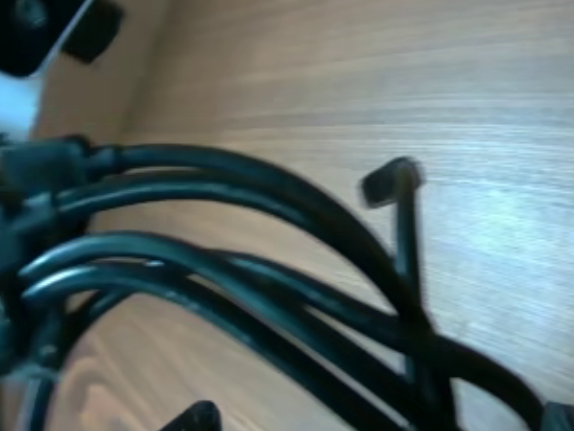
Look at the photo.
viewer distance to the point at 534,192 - 384 millimetres
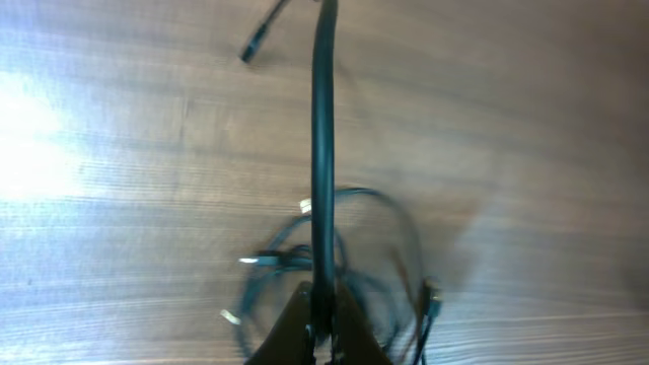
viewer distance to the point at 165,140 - 298 millimetres
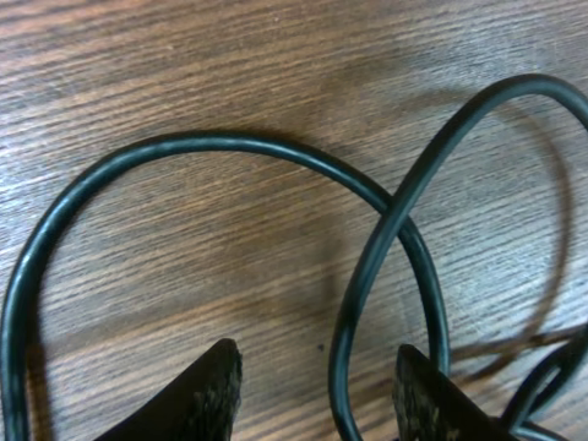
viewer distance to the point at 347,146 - 117 millimetres
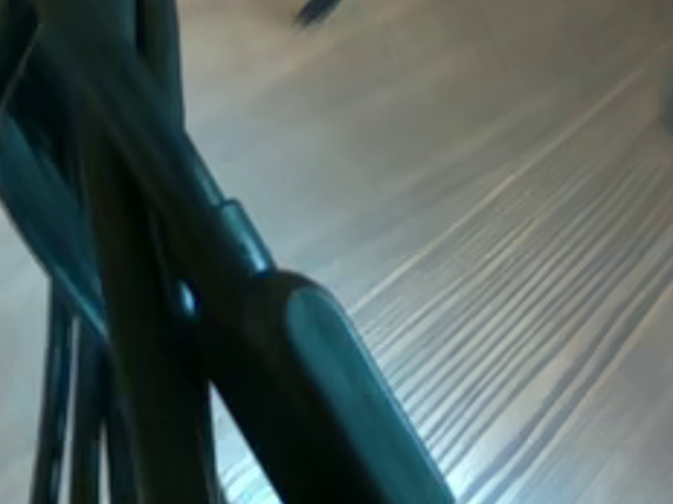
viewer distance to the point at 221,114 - 445 millimetres
